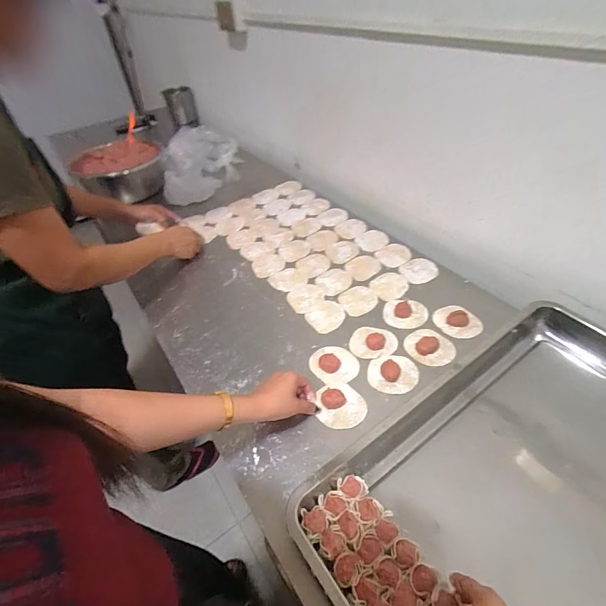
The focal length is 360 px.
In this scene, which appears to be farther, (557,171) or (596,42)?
(557,171)

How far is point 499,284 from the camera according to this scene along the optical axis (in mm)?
738

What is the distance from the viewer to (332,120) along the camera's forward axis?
3.831 ft

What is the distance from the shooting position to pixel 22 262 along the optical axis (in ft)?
1.84

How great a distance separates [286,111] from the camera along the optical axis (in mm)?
1223

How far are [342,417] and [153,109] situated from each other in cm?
184.5

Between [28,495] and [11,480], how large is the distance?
0.038ft

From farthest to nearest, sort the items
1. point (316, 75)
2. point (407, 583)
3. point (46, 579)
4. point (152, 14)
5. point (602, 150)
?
point (152, 14), point (316, 75), point (602, 150), point (407, 583), point (46, 579)

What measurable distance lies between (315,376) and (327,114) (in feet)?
3.00

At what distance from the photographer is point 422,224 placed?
85.0cm

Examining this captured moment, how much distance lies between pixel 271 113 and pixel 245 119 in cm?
14.0

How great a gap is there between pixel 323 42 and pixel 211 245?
1.809 ft

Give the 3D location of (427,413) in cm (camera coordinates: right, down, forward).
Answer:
(18.9, 16.9, 54.2)

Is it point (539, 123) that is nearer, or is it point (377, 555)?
point (377, 555)

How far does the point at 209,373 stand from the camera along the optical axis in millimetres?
643

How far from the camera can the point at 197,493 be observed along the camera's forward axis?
124.0 cm

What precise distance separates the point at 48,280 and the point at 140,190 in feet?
2.07

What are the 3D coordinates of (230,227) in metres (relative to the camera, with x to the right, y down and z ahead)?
(-0.198, -0.205, 0.972)

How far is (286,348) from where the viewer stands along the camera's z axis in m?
0.67

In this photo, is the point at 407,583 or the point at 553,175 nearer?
the point at 407,583

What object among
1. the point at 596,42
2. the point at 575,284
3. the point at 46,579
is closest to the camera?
the point at 46,579

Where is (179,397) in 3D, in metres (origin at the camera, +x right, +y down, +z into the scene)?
(-0.152, 0.117, 0.438)

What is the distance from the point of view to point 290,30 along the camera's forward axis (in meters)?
0.88
